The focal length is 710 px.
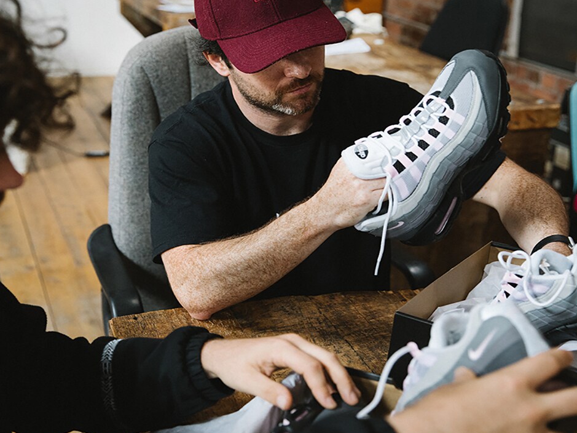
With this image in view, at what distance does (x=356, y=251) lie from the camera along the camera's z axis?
1404mm

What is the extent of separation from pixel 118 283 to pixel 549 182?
191 cm

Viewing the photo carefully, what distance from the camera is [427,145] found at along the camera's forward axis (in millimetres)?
998

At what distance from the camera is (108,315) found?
135 cm

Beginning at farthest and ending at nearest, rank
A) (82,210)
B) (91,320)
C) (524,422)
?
(82,210) > (91,320) > (524,422)

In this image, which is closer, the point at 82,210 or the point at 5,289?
the point at 5,289

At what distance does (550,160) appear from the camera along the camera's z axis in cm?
272

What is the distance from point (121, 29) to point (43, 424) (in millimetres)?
4463

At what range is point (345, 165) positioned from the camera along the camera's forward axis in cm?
102

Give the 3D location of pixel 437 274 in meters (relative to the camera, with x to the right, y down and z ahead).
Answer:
(0.43, 0.17, 2.10)

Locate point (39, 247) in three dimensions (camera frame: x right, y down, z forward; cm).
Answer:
(-101, 13, 284)

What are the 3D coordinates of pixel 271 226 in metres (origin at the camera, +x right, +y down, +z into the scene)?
(-0.03, 0.02, 1.14)

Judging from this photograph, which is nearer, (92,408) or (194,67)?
(92,408)

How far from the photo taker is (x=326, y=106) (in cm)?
139

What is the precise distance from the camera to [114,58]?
511 cm

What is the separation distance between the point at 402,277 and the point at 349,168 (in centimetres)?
117

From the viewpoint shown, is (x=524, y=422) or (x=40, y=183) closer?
(x=524, y=422)

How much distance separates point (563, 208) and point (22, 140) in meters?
0.96

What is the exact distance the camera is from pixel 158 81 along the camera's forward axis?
140 cm

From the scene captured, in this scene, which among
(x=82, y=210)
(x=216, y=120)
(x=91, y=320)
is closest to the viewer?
(x=216, y=120)

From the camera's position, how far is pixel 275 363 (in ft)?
2.62

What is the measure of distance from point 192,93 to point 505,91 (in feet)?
2.26

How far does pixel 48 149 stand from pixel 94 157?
11.6 inches
